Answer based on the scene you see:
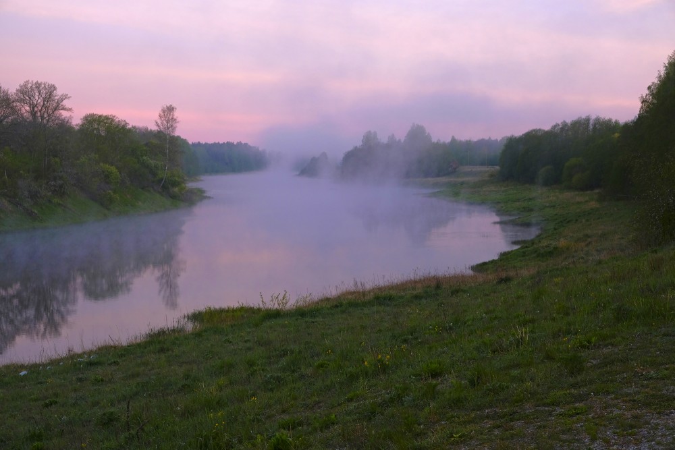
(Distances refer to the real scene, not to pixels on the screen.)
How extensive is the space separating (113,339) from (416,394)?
1139cm

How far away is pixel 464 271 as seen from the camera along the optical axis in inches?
878

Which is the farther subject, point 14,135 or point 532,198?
point 532,198

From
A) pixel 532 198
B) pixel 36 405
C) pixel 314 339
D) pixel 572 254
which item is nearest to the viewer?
pixel 36 405

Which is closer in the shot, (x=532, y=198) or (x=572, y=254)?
(x=572, y=254)

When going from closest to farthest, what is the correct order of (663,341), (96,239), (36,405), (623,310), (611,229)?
(663,341) < (623,310) < (36,405) < (611,229) < (96,239)

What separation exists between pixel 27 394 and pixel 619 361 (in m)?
8.93

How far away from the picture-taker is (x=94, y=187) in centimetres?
4919

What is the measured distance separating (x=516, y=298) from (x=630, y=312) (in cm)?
348

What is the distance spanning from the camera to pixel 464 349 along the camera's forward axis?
6.98m

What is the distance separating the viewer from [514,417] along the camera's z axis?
457 cm

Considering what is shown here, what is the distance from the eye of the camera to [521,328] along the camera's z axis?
7.33 meters

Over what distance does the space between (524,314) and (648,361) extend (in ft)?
9.98

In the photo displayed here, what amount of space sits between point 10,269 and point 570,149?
62611 millimetres

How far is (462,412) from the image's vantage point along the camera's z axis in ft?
16.2

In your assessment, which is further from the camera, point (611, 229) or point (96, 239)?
point (96, 239)

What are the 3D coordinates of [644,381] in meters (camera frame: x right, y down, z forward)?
(2.74, 1.40, 4.77)

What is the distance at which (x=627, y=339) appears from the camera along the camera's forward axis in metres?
5.98

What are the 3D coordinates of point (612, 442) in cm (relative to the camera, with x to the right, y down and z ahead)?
(198, 157, 384)

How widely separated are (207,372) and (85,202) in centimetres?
4346

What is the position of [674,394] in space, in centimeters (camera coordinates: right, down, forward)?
(278, 140, 440)

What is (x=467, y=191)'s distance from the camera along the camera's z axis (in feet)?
251

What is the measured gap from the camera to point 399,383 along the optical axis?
611 cm
